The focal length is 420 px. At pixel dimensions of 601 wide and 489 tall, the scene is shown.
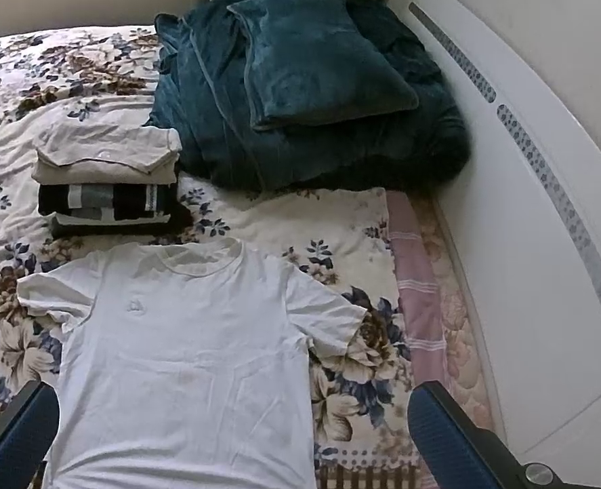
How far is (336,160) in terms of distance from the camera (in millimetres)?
975

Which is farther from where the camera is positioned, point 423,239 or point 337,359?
point 423,239

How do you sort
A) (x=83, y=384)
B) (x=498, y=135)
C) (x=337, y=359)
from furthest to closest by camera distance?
(x=498, y=135) > (x=337, y=359) > (x=83, y=384)

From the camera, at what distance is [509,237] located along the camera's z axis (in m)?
0.847

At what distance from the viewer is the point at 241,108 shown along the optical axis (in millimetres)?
956

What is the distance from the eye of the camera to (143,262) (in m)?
0.803

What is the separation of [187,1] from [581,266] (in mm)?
1766

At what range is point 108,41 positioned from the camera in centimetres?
130.0

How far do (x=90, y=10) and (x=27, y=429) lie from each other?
2000 mm

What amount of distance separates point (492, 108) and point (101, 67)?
1.196 m

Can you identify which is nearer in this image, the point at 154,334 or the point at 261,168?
the point at 154,334

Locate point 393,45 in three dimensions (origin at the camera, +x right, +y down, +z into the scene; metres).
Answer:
(0.288, -0.578, 1.102)

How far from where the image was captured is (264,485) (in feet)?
1.856

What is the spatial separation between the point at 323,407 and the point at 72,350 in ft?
1.505

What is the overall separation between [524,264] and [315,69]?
644mm

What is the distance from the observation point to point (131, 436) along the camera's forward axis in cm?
57.2

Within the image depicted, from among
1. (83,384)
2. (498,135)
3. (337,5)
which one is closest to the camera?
(83,384)

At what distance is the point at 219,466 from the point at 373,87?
836 millimetres

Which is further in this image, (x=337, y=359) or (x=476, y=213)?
(x=476, y=213)

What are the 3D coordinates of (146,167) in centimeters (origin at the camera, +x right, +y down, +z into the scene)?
(-29.9, -15.5, 76.6)

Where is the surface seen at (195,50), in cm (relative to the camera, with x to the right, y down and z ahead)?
(-29.6, -58.5, 112.1)

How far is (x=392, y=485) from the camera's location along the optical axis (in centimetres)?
61.0

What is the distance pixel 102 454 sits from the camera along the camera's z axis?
0.539 metres
